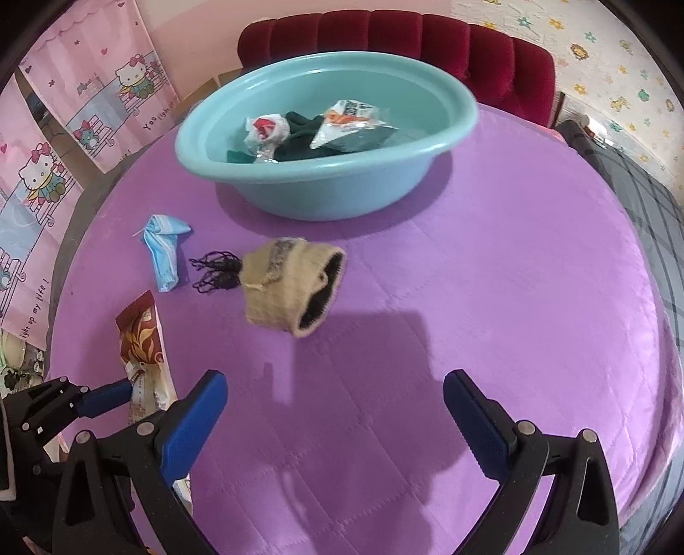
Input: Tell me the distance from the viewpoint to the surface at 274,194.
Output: Approximately 0.166m.
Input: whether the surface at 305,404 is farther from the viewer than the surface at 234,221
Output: No.
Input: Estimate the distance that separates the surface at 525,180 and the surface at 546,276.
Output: Approximately 0.128m.
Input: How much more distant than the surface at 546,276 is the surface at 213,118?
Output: Approximately 0.032m.
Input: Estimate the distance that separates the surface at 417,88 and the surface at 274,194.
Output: Approximately 0.206m.
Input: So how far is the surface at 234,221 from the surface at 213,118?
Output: Approximately 0.122m.
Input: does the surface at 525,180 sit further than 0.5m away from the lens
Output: No.
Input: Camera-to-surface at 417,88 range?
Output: Approximately 0.208m.
